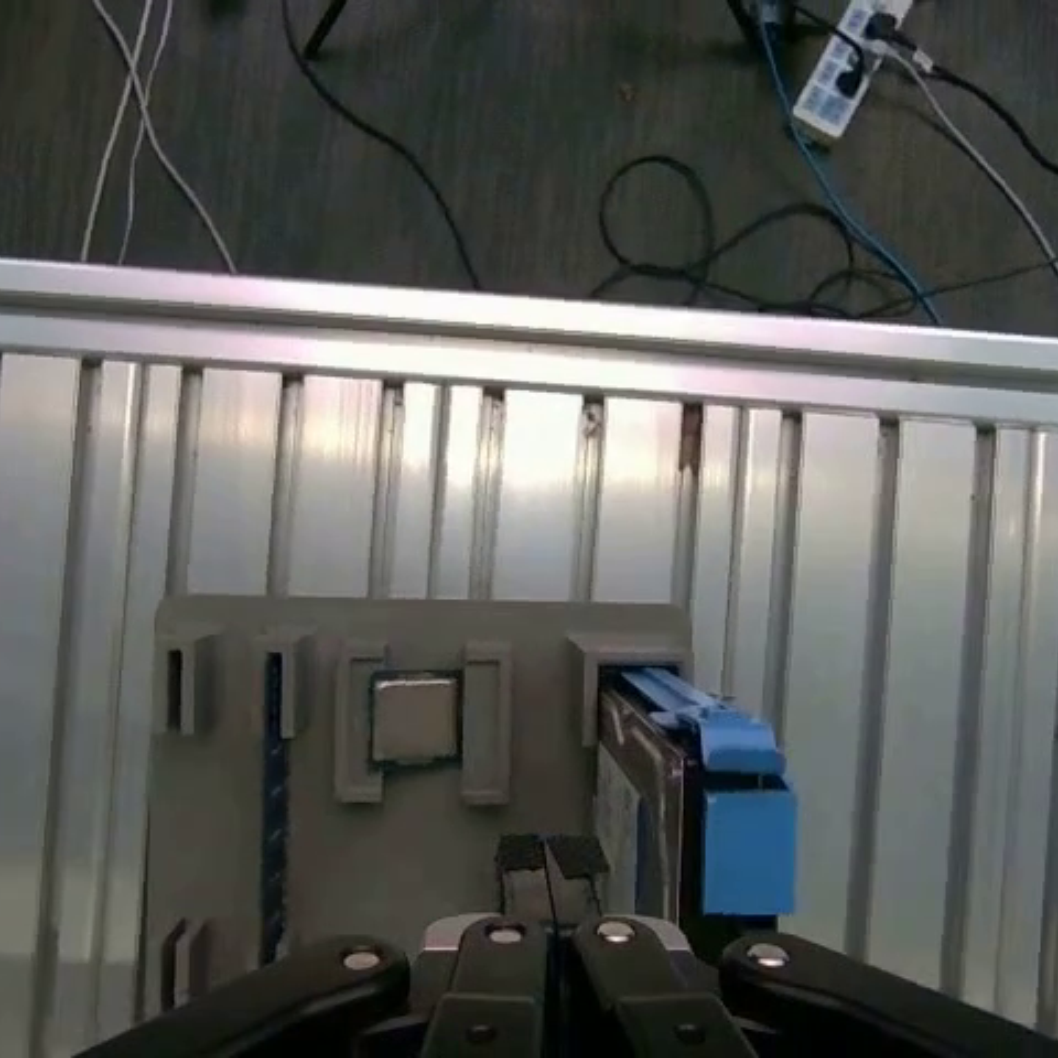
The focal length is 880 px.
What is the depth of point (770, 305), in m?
1.20
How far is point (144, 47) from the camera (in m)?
1.20
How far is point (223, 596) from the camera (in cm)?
33.8
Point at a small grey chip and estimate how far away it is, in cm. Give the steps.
Pixel: (411, 719)
Opposite edges: (414, 673), (414, 765)
Apparent span = 765 - 673 = 92 px
Physical span ~ 3.5 cm
Distance from the camera = focal length * physical span / apparent span = 880 * 3.5 / 92 = 33.5 cm
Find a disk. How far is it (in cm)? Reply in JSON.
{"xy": [726, 818], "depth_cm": 18.7}
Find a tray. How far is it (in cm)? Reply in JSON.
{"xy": [232, 838], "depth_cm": 33.5}
